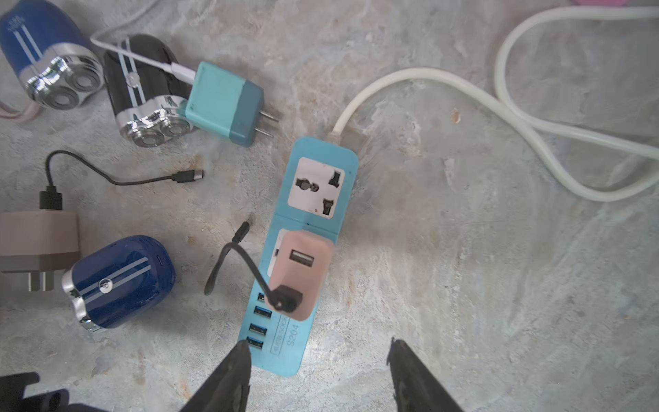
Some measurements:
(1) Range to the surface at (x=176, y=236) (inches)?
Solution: 7.9 in
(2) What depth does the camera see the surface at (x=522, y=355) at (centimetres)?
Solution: 18.9 cm
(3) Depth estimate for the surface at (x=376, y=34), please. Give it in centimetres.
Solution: 19.5 cm
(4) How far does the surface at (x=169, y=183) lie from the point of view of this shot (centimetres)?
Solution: 20.2 cm
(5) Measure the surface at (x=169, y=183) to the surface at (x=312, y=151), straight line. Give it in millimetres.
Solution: 131 mm
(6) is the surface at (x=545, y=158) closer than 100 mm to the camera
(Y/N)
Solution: N
